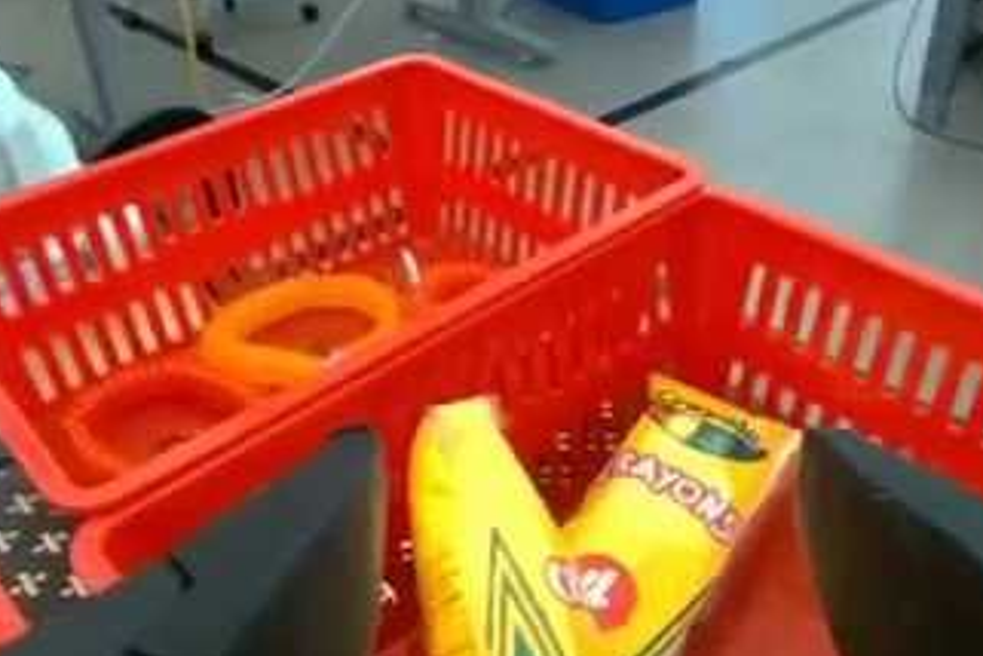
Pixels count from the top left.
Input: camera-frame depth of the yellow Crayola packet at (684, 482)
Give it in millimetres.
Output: 195 mm
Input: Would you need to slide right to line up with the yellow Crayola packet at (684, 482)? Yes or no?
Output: Yes
